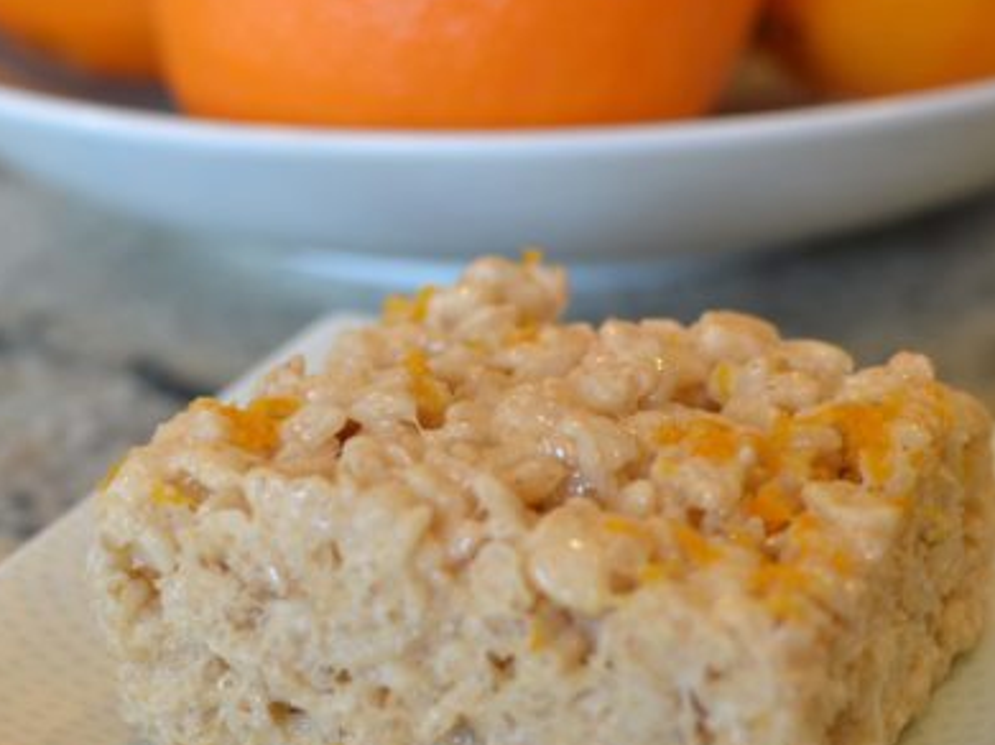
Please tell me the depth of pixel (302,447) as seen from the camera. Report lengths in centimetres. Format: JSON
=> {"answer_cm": 28.3}
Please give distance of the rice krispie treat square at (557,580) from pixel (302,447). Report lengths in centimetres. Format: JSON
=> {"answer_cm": 3.3}
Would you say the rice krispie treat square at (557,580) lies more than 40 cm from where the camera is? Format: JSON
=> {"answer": false}
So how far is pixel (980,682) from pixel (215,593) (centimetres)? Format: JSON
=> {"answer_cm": 7.3}
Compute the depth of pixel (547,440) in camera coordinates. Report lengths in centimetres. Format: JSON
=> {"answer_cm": 28.1}
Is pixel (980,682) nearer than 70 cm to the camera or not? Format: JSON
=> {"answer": true}
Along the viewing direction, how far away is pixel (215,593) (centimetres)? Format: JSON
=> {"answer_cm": 27.9}
